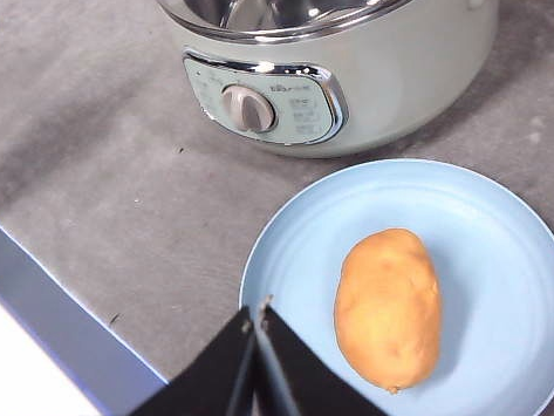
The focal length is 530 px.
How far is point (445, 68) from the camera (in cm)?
35.1
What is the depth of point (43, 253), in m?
0.460
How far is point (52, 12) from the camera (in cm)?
65.1
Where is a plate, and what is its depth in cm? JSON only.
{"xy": [500, 263], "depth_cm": 33.7}
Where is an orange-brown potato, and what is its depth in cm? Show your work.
Location: (389, 292)
Edges: (387, 230), (387, 389)
Apparent size = 389 - 230 = 159 px
Actual size ≈ 9.2 cm
Distance = focal length · actual size / apparent size = 530 · 9.2 / 159 = 30.7 cm
